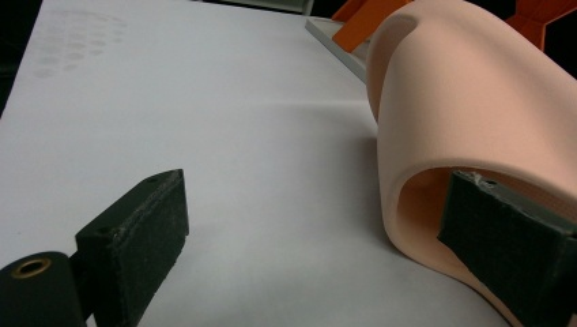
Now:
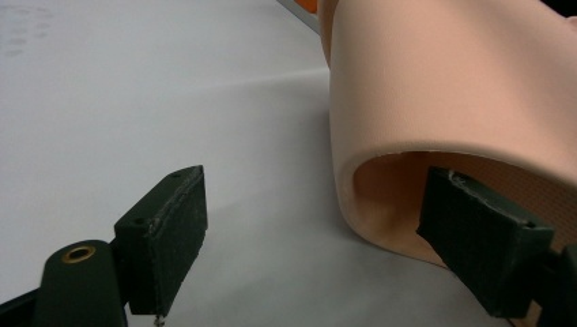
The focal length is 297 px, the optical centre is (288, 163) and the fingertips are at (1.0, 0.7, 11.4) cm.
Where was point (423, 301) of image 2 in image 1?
[444, 312]
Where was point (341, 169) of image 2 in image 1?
[395, 178]
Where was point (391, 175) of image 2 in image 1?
[433, 192]
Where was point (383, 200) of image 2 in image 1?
[421, 218]
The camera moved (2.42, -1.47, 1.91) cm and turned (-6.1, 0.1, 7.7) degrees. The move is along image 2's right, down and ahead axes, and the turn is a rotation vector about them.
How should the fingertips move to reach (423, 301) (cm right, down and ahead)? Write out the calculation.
Match in image 1: (444, 312)
Lens distortion: small
Without the rotation = (444, 312) rotated by (6.1, -0.1, -7.7) degrees = (453, 253)
Shift in y = 253 - 301 = -48 px
Pixels from centre = 253 - 163 = 90 px
Depth = (focal length × move down - pixels from centre × move ahead) / shift = (297 × (-1.47) - 90 × 1.91) / (-48) = (-436.59 - 171.9) / (-48) = -608.49 / (-48) = 12.7 cm
Right of the camera ≈ 5.9 cm
Down from the camera ≈ 6.0 cm
From the fingertips = (right, down, depth) - fingertips = (5.9, 6.0, 12.7) - (1.0, 0.7, 11.4) = (4.9, 5.3, 1.3) cm
Between the fingers? no
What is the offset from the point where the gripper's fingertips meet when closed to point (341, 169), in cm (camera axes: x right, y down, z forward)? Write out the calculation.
Match in image 1: (395, 178)
Lens distortion: small
Without the rotation = (395, 178) rotated by (6.1, -0.1, -7.7) degrees = (394, 132)
Shift in x = 394 - 341 = 53 px
Pixels from centre = 394 - 288 = 106 px
Depth = (focal length × move right - pixels from centre × move ahead) / shift = (297 × 2.42 - 106 × 1.91) / 53 = (718.74 - 202.46) / 53 = 516.28 / 53 = 9.7 cm
Right of the camera = (x - centre x) × depth / focal length = (341 - 288) × 9.7 / 297 = 1.7 cm
Down from the camera = (y - centre y) × depth / focal length = (169 - 163) × 9.7 / 297 = 0.2 cm
From the fingertips = (right, down, depth) - fingertips = (1.7, 0.2, 9.7) - (1.0, 0.7, 11.4) = (0.7, -0.5, -1.7) cm
Between the fingers? maybe
